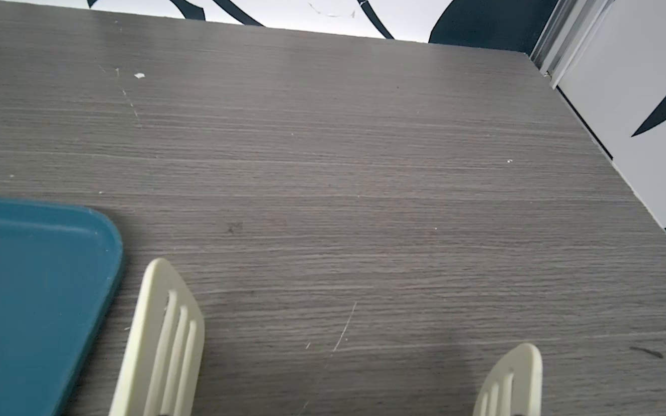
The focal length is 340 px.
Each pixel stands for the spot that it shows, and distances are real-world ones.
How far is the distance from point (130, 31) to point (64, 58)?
0.067 m

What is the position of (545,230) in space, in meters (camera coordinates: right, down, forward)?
(0.144, 0.015, 0.226)

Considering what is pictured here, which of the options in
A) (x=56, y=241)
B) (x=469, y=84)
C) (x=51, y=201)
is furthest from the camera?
(x=469, y=84)

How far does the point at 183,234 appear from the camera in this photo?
19.2 centimetres

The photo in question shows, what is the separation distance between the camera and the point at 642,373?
0.166m

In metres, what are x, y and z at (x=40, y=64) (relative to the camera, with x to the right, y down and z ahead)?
(-0.238, -0.108, 0.292)

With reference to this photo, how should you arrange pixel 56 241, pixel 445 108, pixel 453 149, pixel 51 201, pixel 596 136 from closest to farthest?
pixel 56 241 → pixel 51 201 → pixel 453 149 → pixel 445 108 → pixel 596 136

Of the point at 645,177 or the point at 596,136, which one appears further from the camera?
the point at 596,136

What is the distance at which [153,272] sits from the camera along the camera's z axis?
0.102 m

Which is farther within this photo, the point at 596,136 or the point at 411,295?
the point at 596,136

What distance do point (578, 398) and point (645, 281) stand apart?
0.103m

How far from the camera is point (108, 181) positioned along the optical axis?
21.3cm

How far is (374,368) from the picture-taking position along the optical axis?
0.154 m

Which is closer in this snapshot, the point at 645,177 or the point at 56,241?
the point at 56,241

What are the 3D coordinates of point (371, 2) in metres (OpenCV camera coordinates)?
(0.043, -0.209, 0.392)

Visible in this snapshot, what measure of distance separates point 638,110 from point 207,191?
0.396 metres

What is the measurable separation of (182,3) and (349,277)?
1.192ft

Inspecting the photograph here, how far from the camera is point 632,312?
190 mm

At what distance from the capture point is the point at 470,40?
420 mm

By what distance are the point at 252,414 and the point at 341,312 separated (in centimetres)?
6.0

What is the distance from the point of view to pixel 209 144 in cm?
24.6

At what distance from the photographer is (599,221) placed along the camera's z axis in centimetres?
23.7
